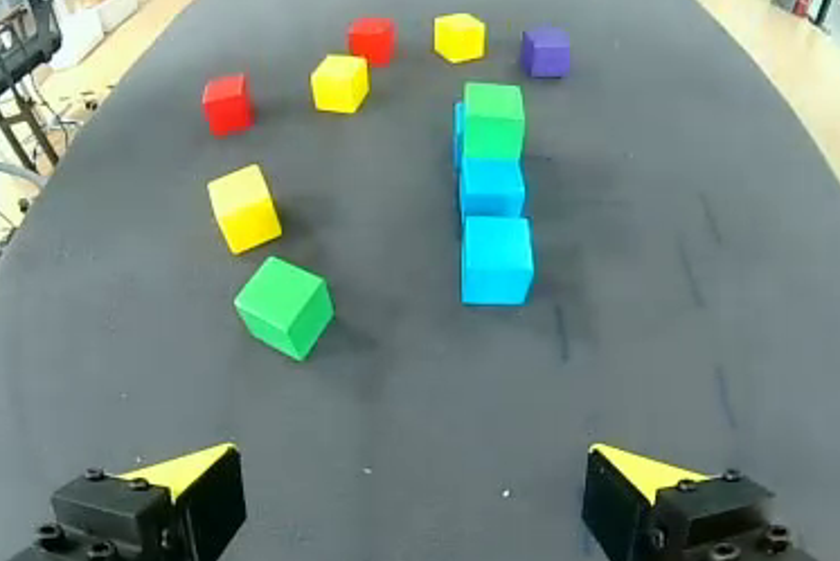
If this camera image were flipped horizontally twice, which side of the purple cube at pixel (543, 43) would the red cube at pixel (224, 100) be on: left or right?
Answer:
Left
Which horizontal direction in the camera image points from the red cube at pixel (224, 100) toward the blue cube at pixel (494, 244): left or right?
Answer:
Right
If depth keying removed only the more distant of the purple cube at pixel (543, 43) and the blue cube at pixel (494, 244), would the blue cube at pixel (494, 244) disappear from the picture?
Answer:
No
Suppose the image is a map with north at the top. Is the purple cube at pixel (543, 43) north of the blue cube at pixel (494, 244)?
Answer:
Yes
